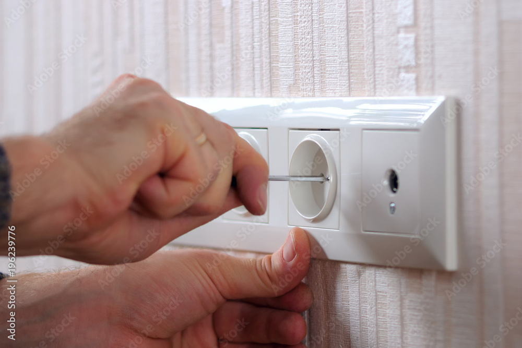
Relative to the camera, the screwdriver at (289,178) sits at a depth of 34.9 centimetres.
The camera is separated from the white electrical outlet panel at (360,171) by 34.5 centimetres.
Of point (520,153) and the round socket recess at (313,165), the one with the larger depth is the round socket recess at (313,165).
Point (370,270) is at a depth of 35.2 centimetres.
